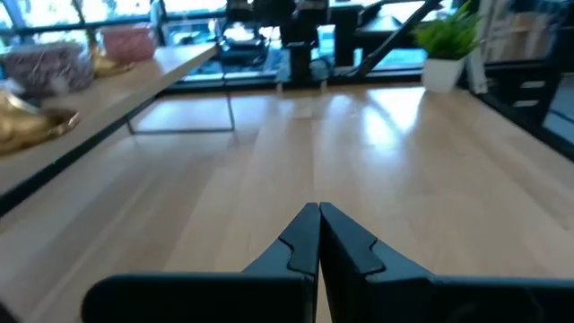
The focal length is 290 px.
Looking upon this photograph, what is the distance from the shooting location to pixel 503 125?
1.552 feet

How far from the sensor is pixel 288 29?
2.110ft

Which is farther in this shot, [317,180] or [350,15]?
[350,15]

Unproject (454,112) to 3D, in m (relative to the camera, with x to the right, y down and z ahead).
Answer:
(0.303, -0.096, 0.530)

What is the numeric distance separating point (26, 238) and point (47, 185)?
12.2cm

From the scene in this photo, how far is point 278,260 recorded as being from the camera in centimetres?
6.3

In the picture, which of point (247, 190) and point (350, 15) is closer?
point (247, 190)

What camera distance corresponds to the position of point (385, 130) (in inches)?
19.15

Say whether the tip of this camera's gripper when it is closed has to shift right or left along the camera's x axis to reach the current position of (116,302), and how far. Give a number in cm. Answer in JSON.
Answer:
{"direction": "left", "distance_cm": 3.1}

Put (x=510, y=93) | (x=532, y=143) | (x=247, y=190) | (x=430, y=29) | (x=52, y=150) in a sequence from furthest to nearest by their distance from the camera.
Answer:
(x=510, y=93), (x=430, y=29), (x=532, y=143), (x=247, y=190), (x=52, y=150)

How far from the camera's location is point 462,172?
0.37m

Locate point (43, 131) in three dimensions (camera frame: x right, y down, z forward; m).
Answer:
(-0.151, -0.020, 0.175)

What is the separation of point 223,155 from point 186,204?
120 millimetres

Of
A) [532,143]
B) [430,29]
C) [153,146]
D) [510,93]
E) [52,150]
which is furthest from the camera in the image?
[510,93]

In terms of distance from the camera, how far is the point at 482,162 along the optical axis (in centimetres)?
38.3

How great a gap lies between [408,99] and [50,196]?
0.64m

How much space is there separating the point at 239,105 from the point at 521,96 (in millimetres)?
673

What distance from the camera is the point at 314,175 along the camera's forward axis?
0.39 meters

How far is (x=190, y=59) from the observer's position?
0.37 metres

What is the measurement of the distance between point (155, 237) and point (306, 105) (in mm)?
408

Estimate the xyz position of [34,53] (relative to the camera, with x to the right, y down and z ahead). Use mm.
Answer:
(-213, -93, 240)

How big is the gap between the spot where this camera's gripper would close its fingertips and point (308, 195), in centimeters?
24.4

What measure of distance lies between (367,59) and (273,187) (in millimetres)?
470

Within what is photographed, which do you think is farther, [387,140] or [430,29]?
[430,29]

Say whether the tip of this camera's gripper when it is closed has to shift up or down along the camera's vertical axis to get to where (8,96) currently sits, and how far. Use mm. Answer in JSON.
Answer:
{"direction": "up", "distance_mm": 61}

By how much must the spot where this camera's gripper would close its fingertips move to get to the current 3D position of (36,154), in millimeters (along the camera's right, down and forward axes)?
(-156, -25, 56)

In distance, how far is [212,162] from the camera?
0.44 meters
